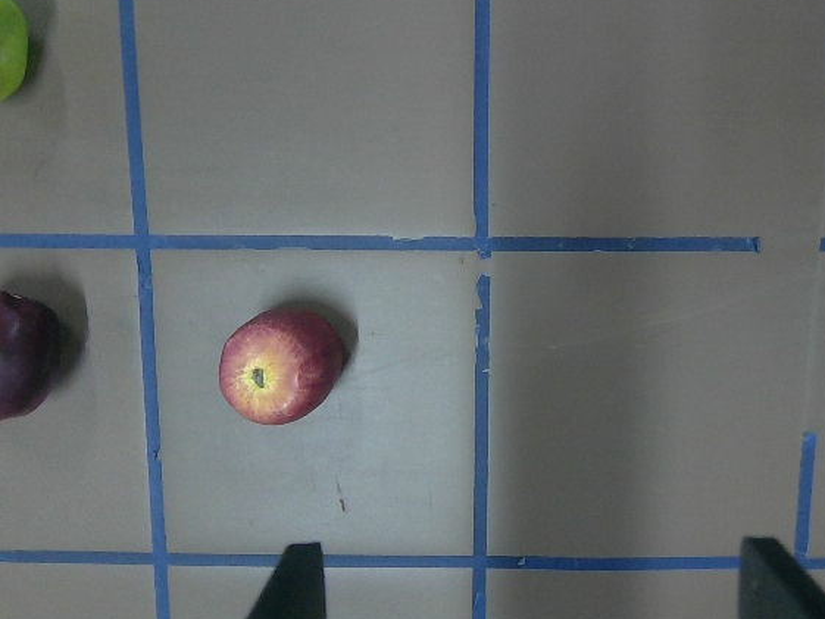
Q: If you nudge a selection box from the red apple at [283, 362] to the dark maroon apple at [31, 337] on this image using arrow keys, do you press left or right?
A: Left
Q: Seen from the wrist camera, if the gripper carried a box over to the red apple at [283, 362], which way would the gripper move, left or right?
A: Left
